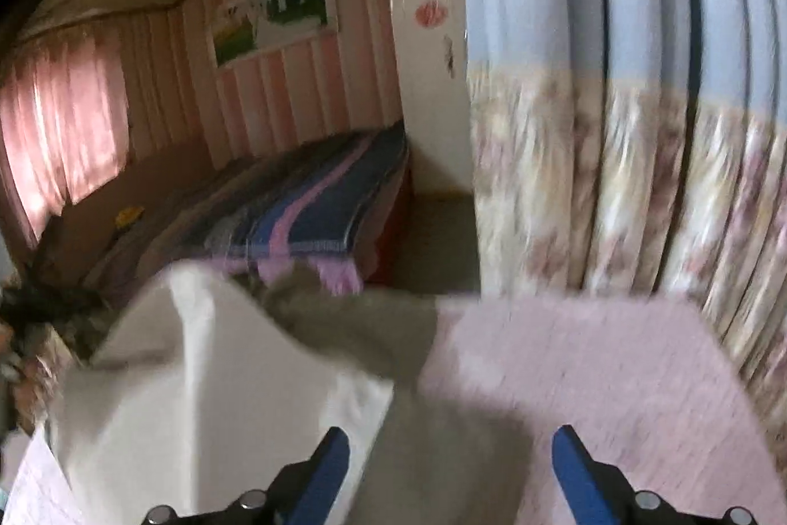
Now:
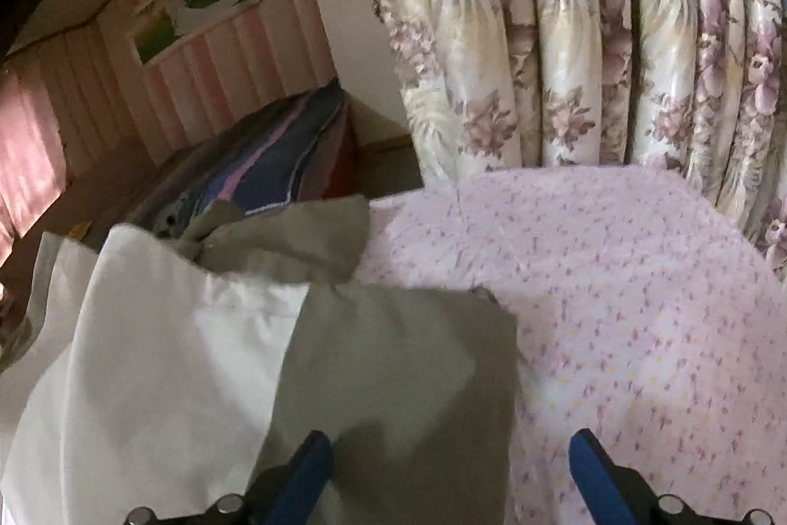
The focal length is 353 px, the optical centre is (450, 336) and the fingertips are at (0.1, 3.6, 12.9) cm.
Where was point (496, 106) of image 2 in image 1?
[554, 239]
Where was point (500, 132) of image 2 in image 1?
[554, 260]
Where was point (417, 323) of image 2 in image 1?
[471, 434]
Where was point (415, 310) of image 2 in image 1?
[468, 420]
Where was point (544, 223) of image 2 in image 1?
[573, 352]
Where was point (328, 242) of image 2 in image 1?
[401, 339]
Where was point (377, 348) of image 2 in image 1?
[442, 447]
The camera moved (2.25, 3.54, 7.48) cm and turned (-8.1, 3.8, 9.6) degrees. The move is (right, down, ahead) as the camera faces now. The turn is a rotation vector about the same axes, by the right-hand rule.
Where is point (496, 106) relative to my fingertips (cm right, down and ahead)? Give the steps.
Same point in image 1: (554, 239)
Lens distortion: too large to triangulate
Estimated depth ≈ 24.9 cm
Right of the camera ≈ 3.9 cm
Down from the camera ≈ -19.3 cm
Offset = (right, down, depth) - fingertips = (3.9, -19.3, 24.9) - (0.1, 3.6, 12.9) = (3.8, -22.9, 12.0) cm
Between the fingers? no
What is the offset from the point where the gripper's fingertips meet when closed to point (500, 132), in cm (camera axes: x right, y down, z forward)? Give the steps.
Same point in image 1: (554, 260)
Lens distortion: too large to triangulate
Estimated depth ≈ 26.9 cm
Right of the camera ≈ 4.4 cm
Down from the camera ≈ -17.7 cm
Offset = (right, down, depth) - fingertips = (4.4, -17.7, 26.9) - (0.1, 3.6, 12.9) = (4.3, -21.3, 14.0) cm
Between the fingers? no
